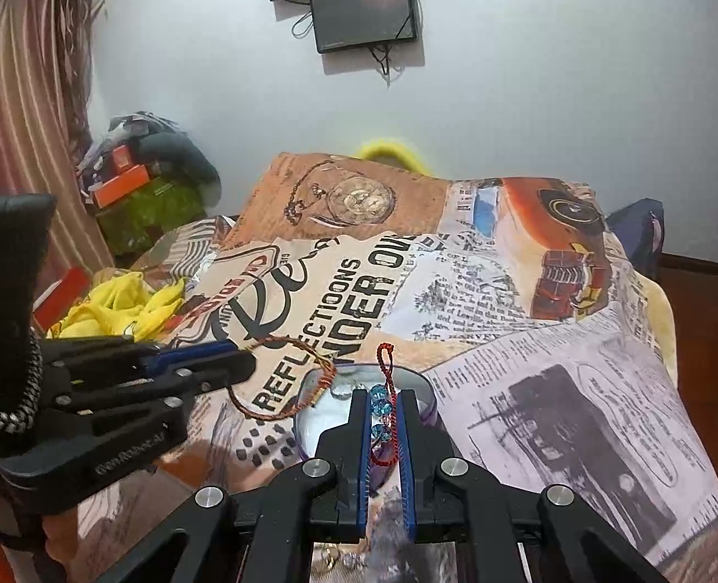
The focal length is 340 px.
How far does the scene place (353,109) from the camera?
1297 millimetres

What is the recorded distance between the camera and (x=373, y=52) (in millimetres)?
1127

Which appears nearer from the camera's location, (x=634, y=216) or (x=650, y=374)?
(x=650, y=374)

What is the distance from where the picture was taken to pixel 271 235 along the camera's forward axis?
61.6 cm

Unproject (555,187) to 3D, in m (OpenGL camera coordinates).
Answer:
(0.419, 0.234, -0.630)

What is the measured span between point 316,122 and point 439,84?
0.55m

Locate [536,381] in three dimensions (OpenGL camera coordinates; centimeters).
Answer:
(14.0, -7.0, -23.8)

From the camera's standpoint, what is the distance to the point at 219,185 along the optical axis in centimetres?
167.5

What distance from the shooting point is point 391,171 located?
802mm

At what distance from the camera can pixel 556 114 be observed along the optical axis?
1.06m

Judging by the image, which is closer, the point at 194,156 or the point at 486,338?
the point at 486,338

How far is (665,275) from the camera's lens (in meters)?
1.19

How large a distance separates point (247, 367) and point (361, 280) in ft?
0.72

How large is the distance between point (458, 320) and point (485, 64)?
1.21m

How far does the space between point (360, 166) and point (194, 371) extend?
668mm

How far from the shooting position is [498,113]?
1.14m

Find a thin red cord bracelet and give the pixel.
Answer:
(386,355)

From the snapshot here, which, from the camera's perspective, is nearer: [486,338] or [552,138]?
[486,338]
